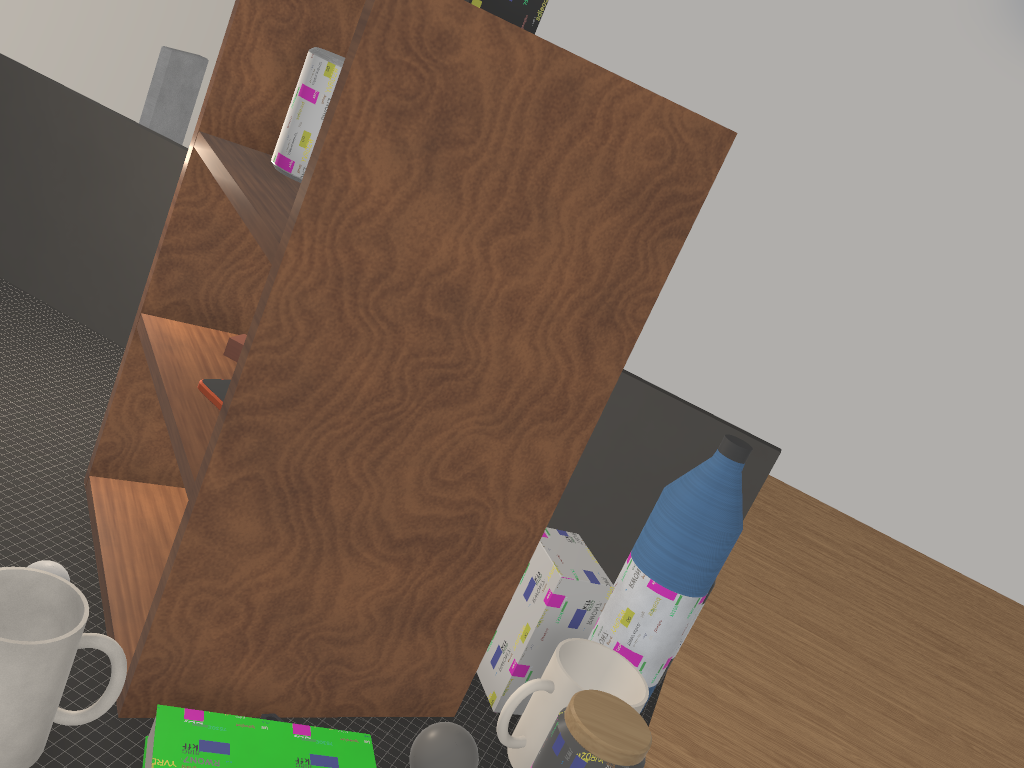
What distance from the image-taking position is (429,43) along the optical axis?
0.594m

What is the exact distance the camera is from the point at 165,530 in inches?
37.12

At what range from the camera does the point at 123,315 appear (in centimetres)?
154.9

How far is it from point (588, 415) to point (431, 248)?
0.701ft

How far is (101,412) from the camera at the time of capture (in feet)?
3.724

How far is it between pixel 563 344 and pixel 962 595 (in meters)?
4.633

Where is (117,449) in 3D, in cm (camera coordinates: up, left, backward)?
(-6.7, 40.1, -97.5)

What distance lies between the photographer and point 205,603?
71.1 centimetres

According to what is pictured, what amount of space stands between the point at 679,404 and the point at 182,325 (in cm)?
66.2

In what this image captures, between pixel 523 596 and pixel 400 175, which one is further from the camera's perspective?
pixel 523 596

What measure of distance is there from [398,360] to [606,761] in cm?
33.9

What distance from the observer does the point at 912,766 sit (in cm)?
292.8

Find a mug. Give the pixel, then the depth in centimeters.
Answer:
[44,662], 61.0 centimeters

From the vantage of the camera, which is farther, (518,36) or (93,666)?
(93,666)

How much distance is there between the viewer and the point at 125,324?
5.087ft

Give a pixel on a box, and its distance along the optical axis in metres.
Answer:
[544, 615], 0.887 metres

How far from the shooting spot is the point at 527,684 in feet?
2.697

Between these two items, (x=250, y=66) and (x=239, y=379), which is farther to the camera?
(x=250, y=66)

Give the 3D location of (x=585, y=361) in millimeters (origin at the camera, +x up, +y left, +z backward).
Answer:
(18, -58, -764)
